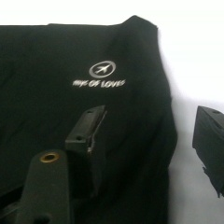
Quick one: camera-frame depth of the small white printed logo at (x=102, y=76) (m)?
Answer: Depth: 0.185 metres.
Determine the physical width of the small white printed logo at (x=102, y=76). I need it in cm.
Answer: I'd estimate 2.4 centimetres.
